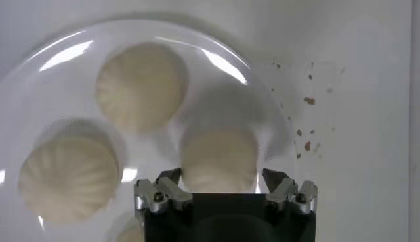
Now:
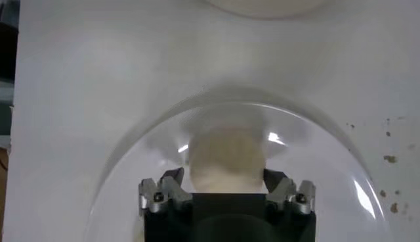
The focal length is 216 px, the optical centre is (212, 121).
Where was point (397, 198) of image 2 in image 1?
[311, 137]
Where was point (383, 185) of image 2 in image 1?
[300, 125]
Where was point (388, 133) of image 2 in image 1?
[310, 76]
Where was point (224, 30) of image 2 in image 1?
out of view
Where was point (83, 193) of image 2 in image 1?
out of view
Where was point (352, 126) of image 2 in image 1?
[278, 66]
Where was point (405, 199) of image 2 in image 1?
[317, 139]
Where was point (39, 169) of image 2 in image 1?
out of view
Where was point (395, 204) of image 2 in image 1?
[308, 142]
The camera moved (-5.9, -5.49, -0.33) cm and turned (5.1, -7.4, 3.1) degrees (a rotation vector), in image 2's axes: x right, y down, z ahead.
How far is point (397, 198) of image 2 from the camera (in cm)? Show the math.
In image 1: (311, 137)
Lens distortion: small
With the camera's turn undone = (311, 137) rotated by (-5.1, 7.4, -3.1) degrees = (350, 152)
Shift in x = 350 − 397 = -47 px
Pixels from centre = 350 − 212 = 138 px
Depth = (focal length × move right − pixels from centre × move ahead) ÷ shift = (216 × (-5.9) − 138 × (-0.33)) ÷ (-47) = (-1274.4 − (-45.54)) ÷ (-47) = -1228.86 ÷ (-47) = 26.1 cm
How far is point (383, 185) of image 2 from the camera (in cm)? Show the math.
In image 1: (300, 125)
Lens distortion: small
With the camera's turn undone = (300, 125) rotated by (-5.1, 7.4, -3.1) degrees = (336, 139)
Shift in x = 336 − 383 = -47 px
Pixels from centre = 336 − 212 = 124 px
Depth = (focal length × move right − pixels from centre × move ahead) ÷ shift = (216 × (-5.9) − 124 × (-0.33)) ÷ (-47) = (-1274.4 − (-40.92)) ÷ (-47) = -1233.48 ÷ (-47) = 26.2 cm
